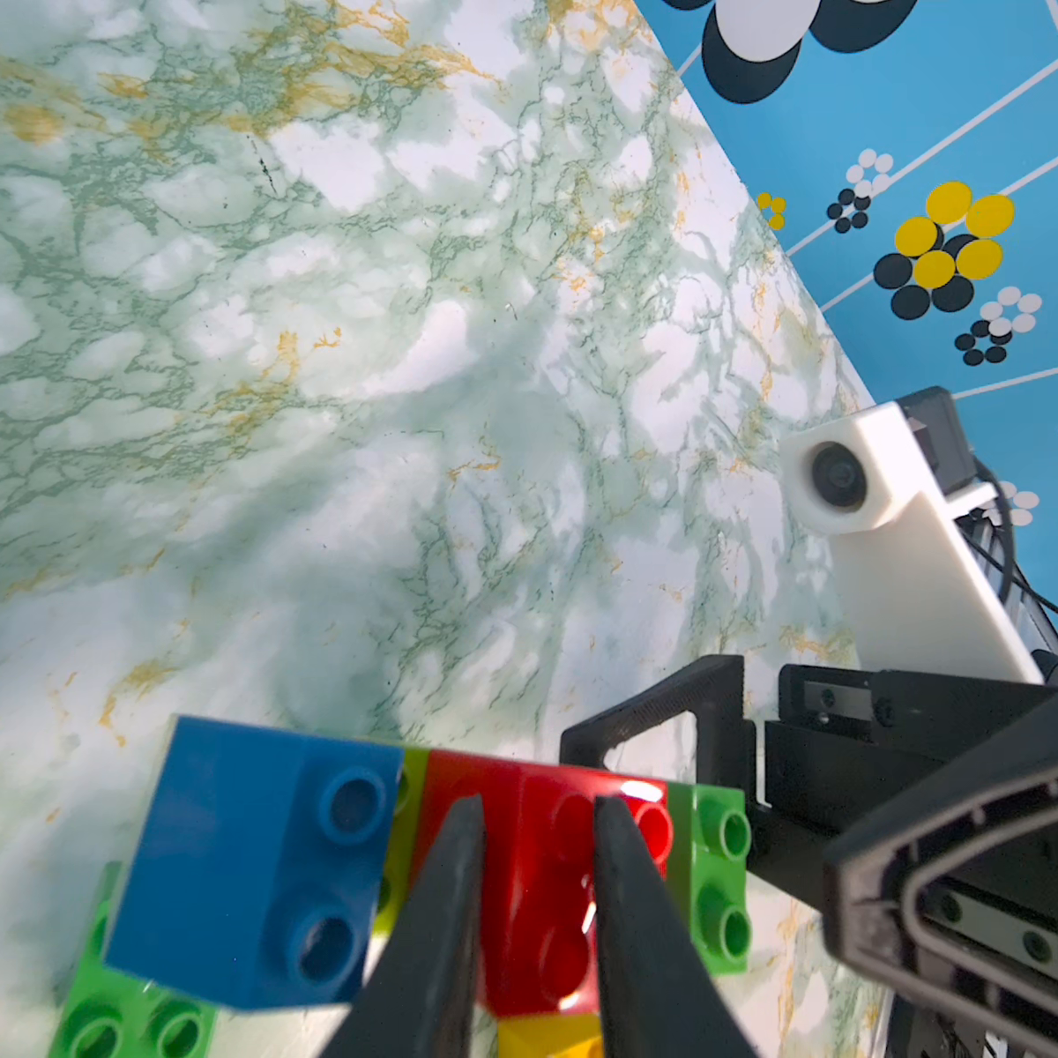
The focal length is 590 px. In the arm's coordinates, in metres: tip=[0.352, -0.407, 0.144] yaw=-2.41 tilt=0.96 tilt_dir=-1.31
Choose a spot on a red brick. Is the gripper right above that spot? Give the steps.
Red brick: pixel (543, 862)
Spot straight below the gripper: (523, 832)
Error right in the picture ≈ 0.002 m
Error up in the picture ≈ -0.004 m
Picture right, in the arm's axes = (cos(yaw), sin(yaw)) = (cos(-2.41), sin(-2.41)) = (-0.744, -0.668)
Picture up, in the arm's axes = (-sin(yaw), cos(yaw)) = (0.668, -0.744)
Move = error right * picture right + error up * picture up = 0.002 * (-0.744, -0.668) + (-0.004) * (0.668, -0.744) = (-0.004, 0.002) m
New position = tip + move = (0.352, -0.407) + (-0.004, 0.002) = (0.348, -0.405) m
Distance to move = sqrt((-0.004)^2 + 0.002^2) = 0.004 m
Lined up (within 0.02 m)? 0.004 < 0.02, so yes
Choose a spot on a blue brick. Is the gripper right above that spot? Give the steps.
Blue brick: pixel (246, 852)
Spot straight below the gripper: (523, 832)
Error right in the picture ≈ -0.040 m
Error up in the picture ≈ -0.001 m
Picture right, in the arm's axes = (cos(yaw), sin(yaw)) = (cos(-2.41), sin(-2.41)) = (-0.744, -0.668)
Picture up, in the arm's axes = (-sin(yaw), cos(yaw)) = (0.668, -0.744)
Move = error right * picture right + error up * picture up = -0.040 * (-0.744, -0.668) + (-0.001) * (0.668, -0.744) = (0.029, 0.027) m
New position = tip + move = (0.352, -0.407) + (0.029, 0.027) = (0.381, -0.380) m
Distance to move = sqrt(0.029^2 + 0.027^2) = 0.040 m
Lined up (within 0.02 m)? 0.040 >= 0.02, so no
